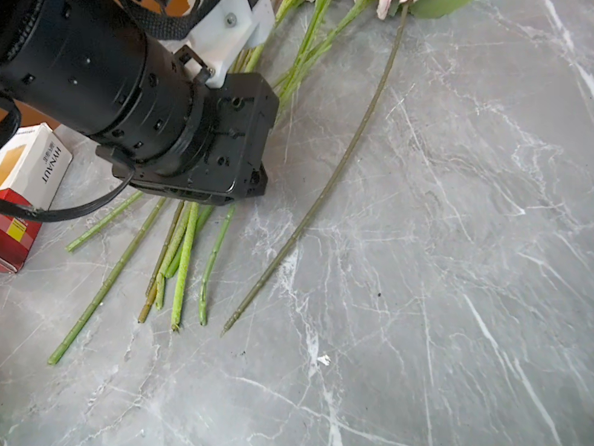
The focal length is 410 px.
The nearer to the camera, of the point at (184, 418) and the point at (170, 71), is the point at (170, 71).
Looking at the point at (361, 135) and the point at (135, 134), the one further back is the point at (361, 135).
Out of the point at (396, 48) and the point at (60, 81), closest to the camera is the point at (60, 81).
By my estimate, the point at (206, 51) is 24.1 centimeters from the camera.
The Euclidean distance from the point at (135, 134) to the point at (361, 135) measures 20.2 centimeters.
Taking depth into account, the point at (396, 48) and the point at (170, 71) are 25.5 centimeters apart.
In the real scene, the point at (60, 81) and the point at (184, 418) are separated by 19.6 centimeters, point to point.
